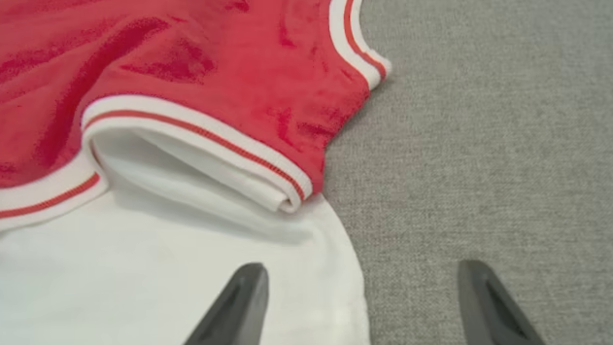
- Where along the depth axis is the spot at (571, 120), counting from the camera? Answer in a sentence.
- It's roughly 17.6cm from the lens.
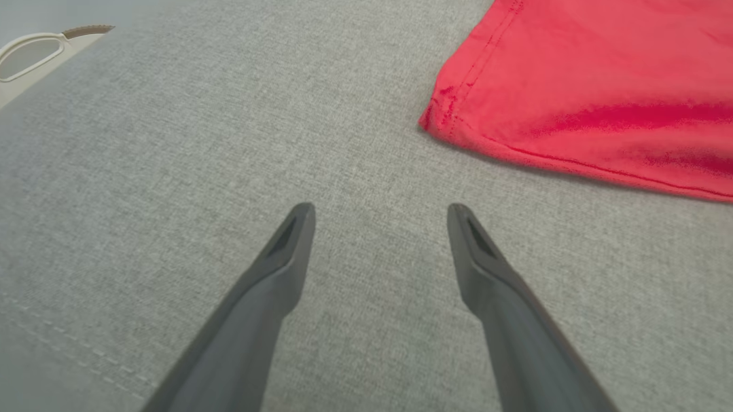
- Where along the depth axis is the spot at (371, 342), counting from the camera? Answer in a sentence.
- It's roughly 11.5cm from the lens.
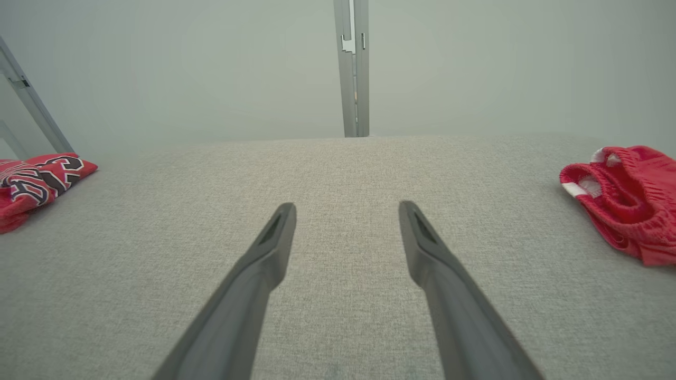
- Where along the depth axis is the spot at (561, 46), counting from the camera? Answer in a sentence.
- It's roughly 59.6cm from the lens.
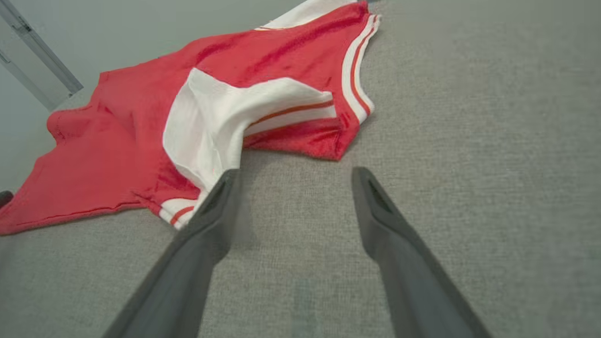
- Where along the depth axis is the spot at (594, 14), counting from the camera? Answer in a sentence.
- It's roughly 21.8cm from the lens.
